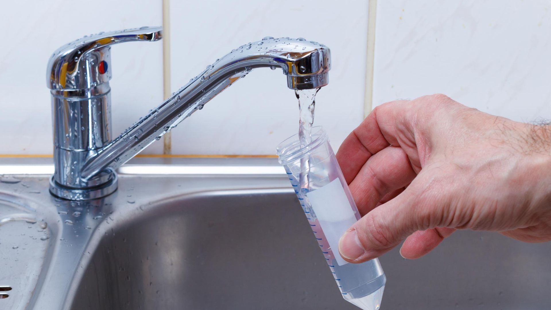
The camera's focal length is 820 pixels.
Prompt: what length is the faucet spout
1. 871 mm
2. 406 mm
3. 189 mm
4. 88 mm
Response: 3

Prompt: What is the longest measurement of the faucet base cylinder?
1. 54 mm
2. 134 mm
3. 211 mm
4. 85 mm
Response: 1

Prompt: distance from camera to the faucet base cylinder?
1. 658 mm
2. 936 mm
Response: 1

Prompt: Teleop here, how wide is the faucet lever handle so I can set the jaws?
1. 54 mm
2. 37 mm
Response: 2

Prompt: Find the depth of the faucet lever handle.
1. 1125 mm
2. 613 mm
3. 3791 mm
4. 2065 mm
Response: 2

